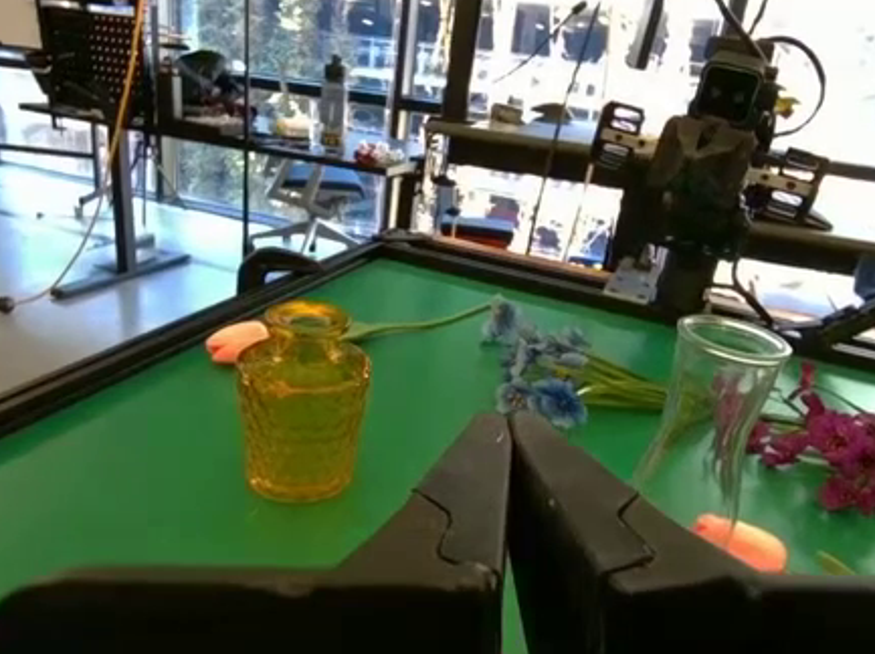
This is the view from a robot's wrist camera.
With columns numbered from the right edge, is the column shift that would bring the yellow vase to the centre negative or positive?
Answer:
negative
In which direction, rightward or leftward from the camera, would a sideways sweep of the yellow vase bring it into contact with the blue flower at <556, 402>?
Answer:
rightward
